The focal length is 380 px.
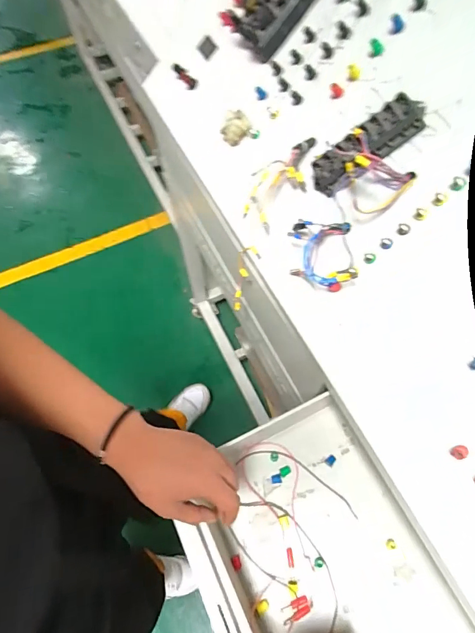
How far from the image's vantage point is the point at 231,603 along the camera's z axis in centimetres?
42.4

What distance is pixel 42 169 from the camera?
2.242 m

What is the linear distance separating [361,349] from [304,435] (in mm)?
186

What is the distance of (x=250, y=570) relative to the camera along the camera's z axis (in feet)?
1.733

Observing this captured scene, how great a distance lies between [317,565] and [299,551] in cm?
2.8

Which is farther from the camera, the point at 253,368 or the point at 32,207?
the point at 32,207

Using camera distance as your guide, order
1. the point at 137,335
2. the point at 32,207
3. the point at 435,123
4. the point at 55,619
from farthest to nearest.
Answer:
1. the point at 32,207
2. the point at 137,335
3. the point at 435,123
4. the point at 55,619

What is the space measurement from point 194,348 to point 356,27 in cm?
134.1

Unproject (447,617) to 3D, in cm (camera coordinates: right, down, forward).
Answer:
(26.9, 38.4, 48.9)

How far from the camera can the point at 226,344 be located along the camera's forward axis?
1523mm

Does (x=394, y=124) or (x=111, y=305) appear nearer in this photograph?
(x=394, y=124)

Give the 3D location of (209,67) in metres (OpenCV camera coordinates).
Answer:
(-0.051, -0.459, 0.705)

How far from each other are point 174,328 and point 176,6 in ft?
3.838

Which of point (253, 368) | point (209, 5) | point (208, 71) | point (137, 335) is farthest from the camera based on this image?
point (137, 335)

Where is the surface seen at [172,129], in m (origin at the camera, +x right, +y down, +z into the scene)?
(-0.142, -0.408, 0.834)

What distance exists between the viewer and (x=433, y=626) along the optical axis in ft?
1.607

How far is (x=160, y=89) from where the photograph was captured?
0.801 meters

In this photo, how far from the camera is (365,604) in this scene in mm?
509

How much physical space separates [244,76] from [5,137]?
91.67 inches

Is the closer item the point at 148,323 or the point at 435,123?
the point at 435,123

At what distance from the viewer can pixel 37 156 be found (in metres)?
2.296

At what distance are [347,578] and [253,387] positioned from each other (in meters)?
0.933

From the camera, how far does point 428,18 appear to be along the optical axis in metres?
0.462
